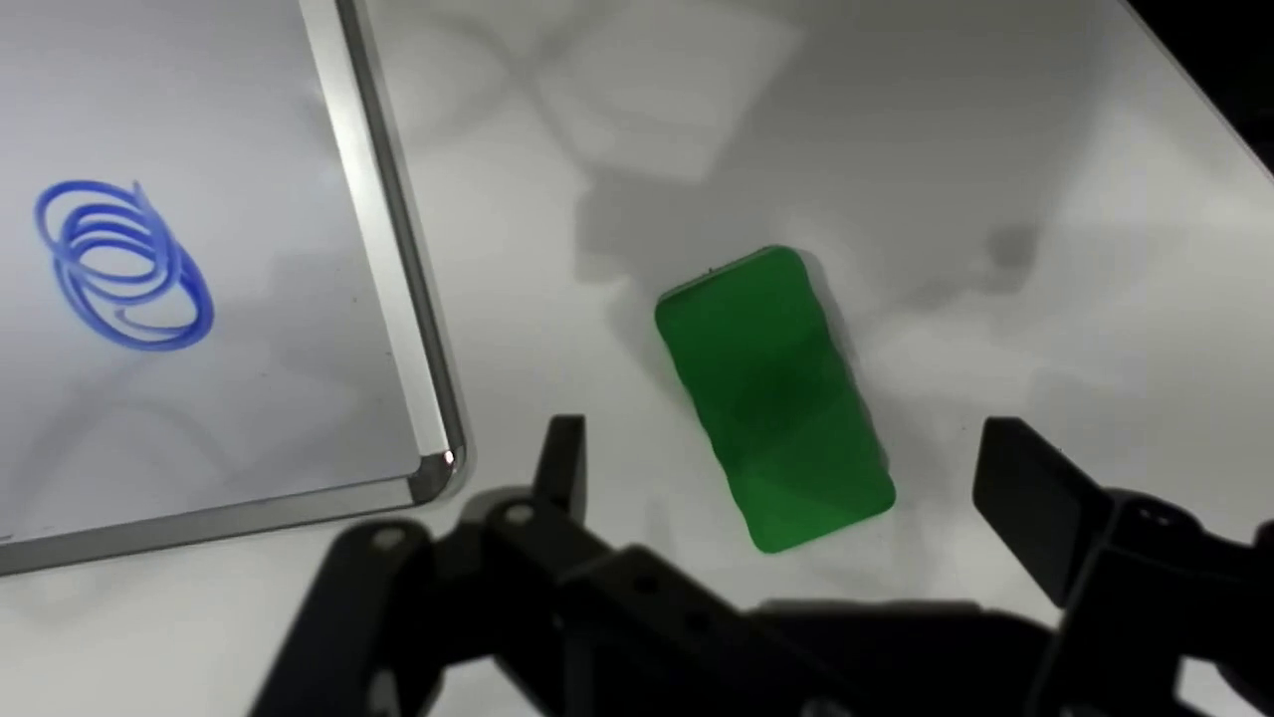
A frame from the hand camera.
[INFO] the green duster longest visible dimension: 4.2 in.
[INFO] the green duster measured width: 2.2 in.
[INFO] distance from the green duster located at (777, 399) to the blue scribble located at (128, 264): 9.7 in.
